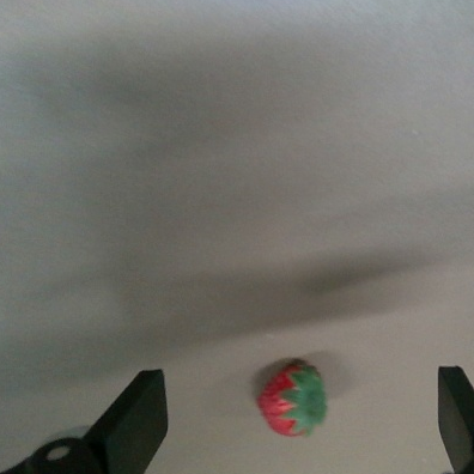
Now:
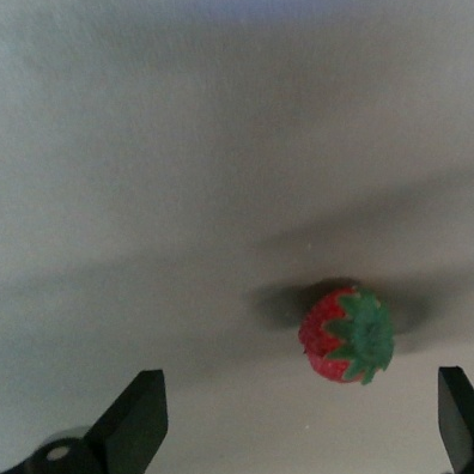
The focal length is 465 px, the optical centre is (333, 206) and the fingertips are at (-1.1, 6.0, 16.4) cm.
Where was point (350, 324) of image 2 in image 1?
[297, 392]
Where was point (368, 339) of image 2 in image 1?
[309, 403]
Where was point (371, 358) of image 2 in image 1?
[311, 417]
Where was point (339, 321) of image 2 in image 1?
[289, 390]
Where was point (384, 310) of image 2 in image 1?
[321, 382]
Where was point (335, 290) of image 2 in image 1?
[286, 367]
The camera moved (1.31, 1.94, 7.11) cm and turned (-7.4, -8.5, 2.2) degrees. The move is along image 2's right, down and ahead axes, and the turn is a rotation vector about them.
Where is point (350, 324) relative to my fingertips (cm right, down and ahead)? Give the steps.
Match in image 1: (297, 392)
Lens distortion: small
With the camera's turn undone = (297, 392) rotated by (7.4, 8.5, -2.2) degrees = (372, 325)
Disparity in x = 372 - 350 = 22 px
Pixels from centre = 372 - 333 = 39 px
Depth = (focal length * move right - pixels from centre * move ahead) / disparity = (465 * 1.31 - 39 * 7.11) / 22 = (609.15 - 277.29) / 22 = 331.86 / 22 = 15.1 cm
Right of the camera = (x - centre x) * depth / focal length = (350 - 333) * 15.1 / 465 = 0.6 cm
Down from the camera = (y - centre y) * depth / focal length = (324 - 206) * 15.1 / 465 = 3.8 cm
Offset = (right, down, depth) - fingertips = (0.6, 3.8, 15.1) - (-1.1, 6.0, 16.4) = (1.7, -2.2, -1.3) cm
Between the fingers? no
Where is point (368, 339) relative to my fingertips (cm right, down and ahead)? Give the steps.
Match in image 1: (309, 403)
Lens distortion: small
With the camera's turn undone = (309, 403) rotated by (7.4, 8.5, -2.2) degrees = (384, 336)
Disparity in x = 384 - 368 = 16 px
Pixels from centre = 384 - 333 = 51 px
Depth = (focal length * move right - pixels from centre * move ahead) / disparity = (465 * 1.31 - 51 * 7.11) / 16 = (609.15 - 362.61) / 16 = 246.54 / 16 = 15.4 cm
Right of the camera = (x - centre x) * depth / focal length = (368 - 333) * 15.4 / 465 = 1.2 cm
Down from the camera = (y - centre y) * depth / focal length = (339 - 206) * 15.4 / 465 = 4.4 cm
Offset = (right, down, depth) - fingertips = (1.2, 4.4, 15.4) - (-1.1, 6.0, 16.4) = (2.3, -1.6, -1.0) cm
Between the fingers? maybe
